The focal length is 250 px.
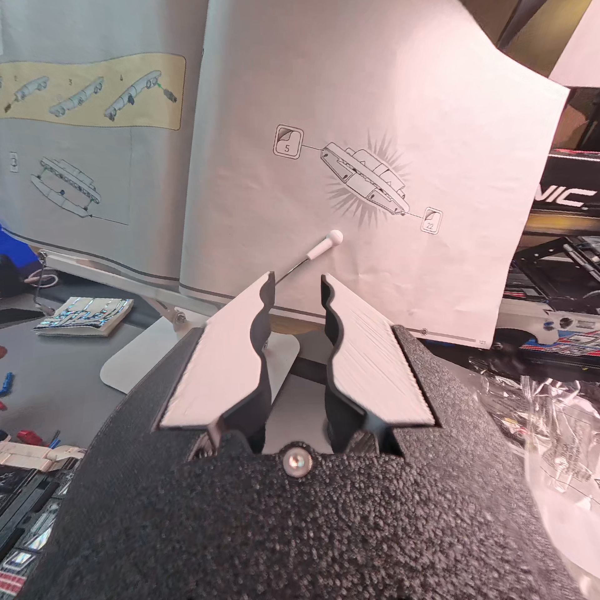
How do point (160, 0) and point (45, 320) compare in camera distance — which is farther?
point (45, 320)

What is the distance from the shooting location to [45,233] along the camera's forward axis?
222mm

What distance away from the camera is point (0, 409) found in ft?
0.911

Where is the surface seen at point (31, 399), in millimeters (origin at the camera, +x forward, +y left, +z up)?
(290, 310, -114)

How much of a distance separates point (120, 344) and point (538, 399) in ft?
1.713

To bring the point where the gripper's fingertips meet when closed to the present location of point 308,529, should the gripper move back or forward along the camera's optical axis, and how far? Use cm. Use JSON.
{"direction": "back", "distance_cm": 11.0}

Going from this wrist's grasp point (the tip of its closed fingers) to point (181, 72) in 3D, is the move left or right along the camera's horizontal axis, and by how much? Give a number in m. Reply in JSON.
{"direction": "left", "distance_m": 0.073}

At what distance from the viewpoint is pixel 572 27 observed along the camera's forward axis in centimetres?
19.6

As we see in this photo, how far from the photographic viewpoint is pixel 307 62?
138 mm

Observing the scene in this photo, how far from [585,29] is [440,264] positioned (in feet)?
0.725

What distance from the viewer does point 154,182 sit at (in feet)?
0.570

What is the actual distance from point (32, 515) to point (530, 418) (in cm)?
42.7

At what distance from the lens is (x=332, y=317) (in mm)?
102

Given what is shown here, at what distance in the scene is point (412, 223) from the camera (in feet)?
0.538

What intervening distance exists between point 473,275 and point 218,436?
0.190 m

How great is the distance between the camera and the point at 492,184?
0.163 metres

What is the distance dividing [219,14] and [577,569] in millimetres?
424

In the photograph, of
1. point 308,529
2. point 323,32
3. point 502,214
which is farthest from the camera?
point 502,214

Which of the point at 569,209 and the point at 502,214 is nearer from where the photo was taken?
the point at 502,214

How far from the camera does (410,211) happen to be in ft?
0.531

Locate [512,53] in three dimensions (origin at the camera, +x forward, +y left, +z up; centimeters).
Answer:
(20.5, -17.3, 20.1)

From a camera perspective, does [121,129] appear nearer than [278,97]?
No

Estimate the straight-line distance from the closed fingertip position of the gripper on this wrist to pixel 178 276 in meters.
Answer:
0.097

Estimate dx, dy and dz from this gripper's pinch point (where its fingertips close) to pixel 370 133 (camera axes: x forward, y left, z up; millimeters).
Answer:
(-5, -41, 83)

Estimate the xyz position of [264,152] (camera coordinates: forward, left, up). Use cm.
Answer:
(15.1, 2.1, 8.9)

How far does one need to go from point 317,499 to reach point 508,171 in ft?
0.693

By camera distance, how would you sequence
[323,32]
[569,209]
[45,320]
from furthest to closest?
[45,320]
[569,209]
[323,32]
